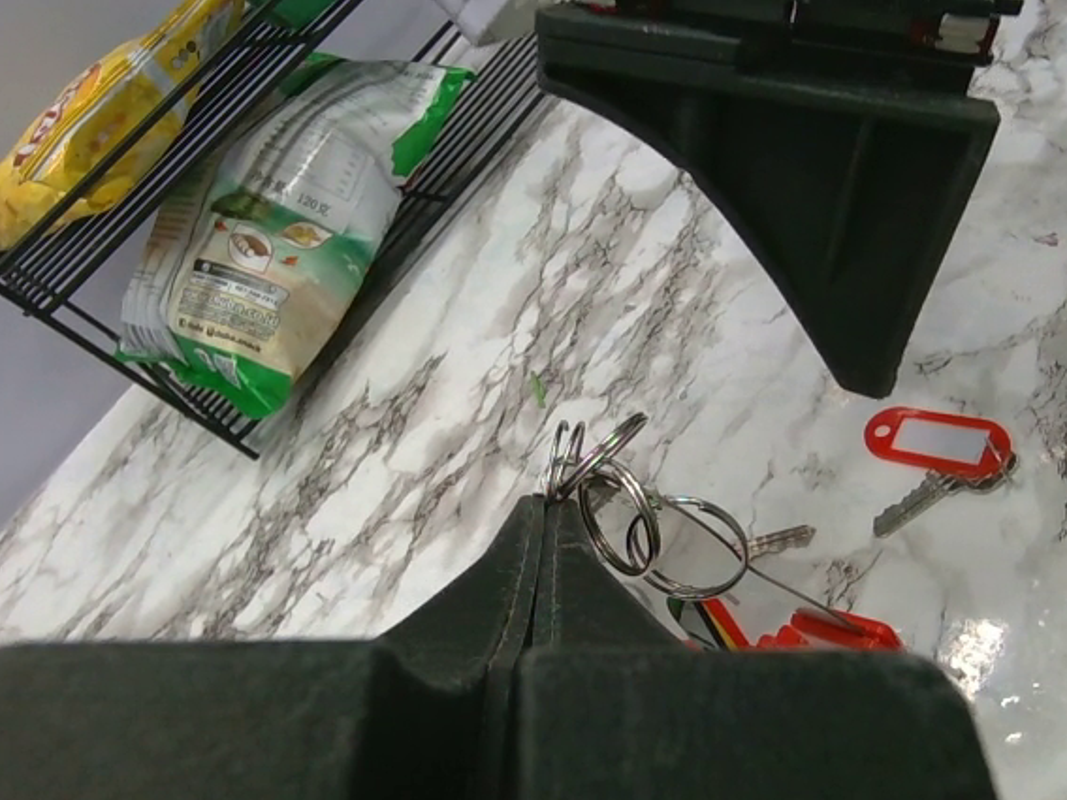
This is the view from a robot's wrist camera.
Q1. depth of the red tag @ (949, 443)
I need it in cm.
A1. 25.9 cm

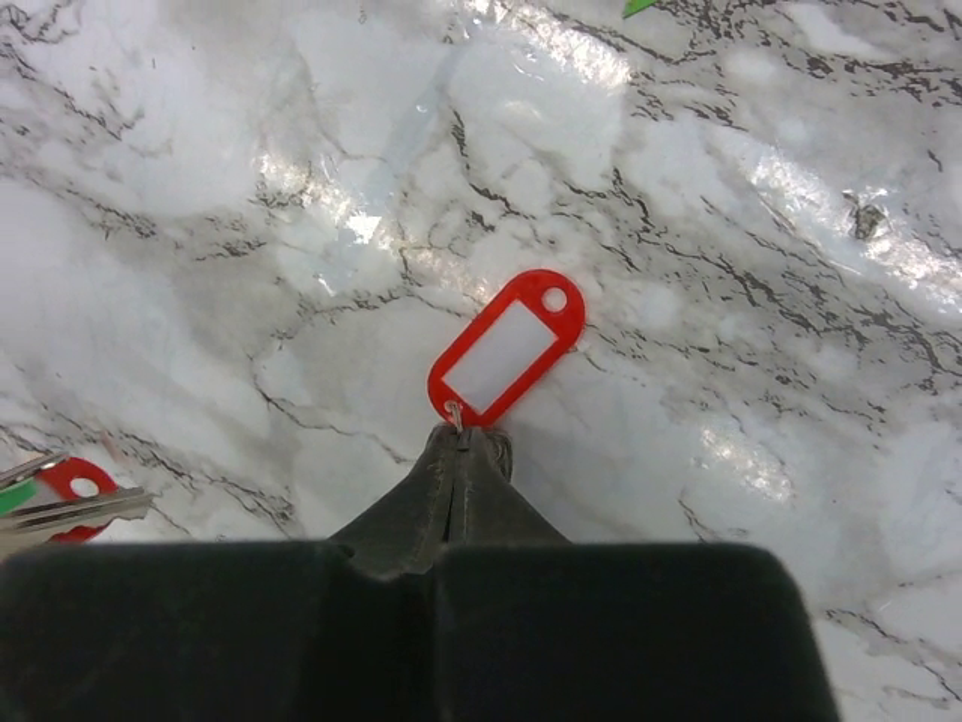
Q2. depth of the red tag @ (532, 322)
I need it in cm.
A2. 14.9 cm

